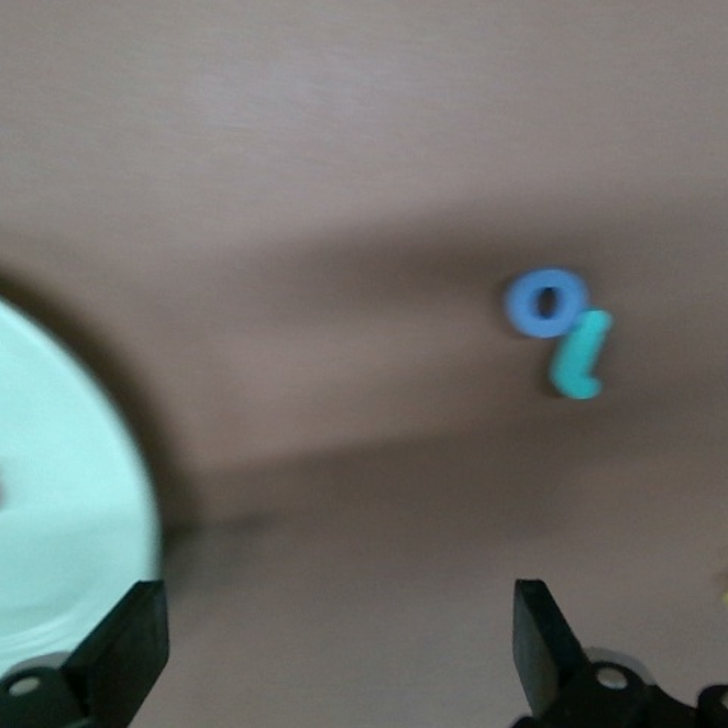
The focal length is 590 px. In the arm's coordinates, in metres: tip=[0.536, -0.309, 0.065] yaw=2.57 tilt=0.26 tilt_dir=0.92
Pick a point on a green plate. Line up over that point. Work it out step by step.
Green plate: pixel (25, 378)
Where the gripper would land: (356, 467)
Gap right in the image ≈ -0.117 m
Gap up in the image ≈ 0.042 m
Image right, in the arm's axes = (cos(yaw), sin(yaw)) = (cos(2.57), sin(2.57)) = (-0.841, 0.541)
Image up, in the arm's axes = (-sin(yaw), cos(yaw)) = (-0.541, -0.841)
Move = gap right × image right + gap up × image up = -0.117 × (-0.841, 0.541) + 0.042 × (-0.541, -0.841) = (0.076, -0.099) m
Target = tip + move = (0.536, -0.309) + (0.076, -0.099) = (0.612, -0.408) m
Length of the move = √(0.076² + (-0.099)²) = 0.125 m
Lined up before the move (within 0.02 m)? 0.125 ≥ 0.02, so no
